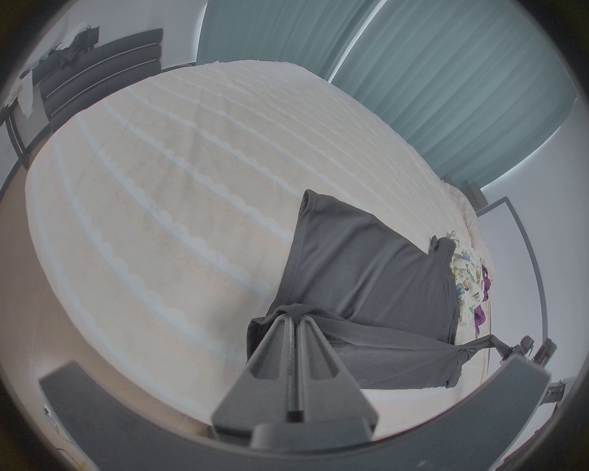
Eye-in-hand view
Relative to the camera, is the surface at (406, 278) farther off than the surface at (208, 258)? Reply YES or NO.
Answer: YES
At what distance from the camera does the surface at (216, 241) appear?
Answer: approx. 6.9 inches
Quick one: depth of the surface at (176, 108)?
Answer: approx. 9.0 inches
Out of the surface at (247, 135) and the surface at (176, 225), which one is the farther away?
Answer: the surface at (247, 135)
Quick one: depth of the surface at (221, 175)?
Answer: approx. 8.3 inches
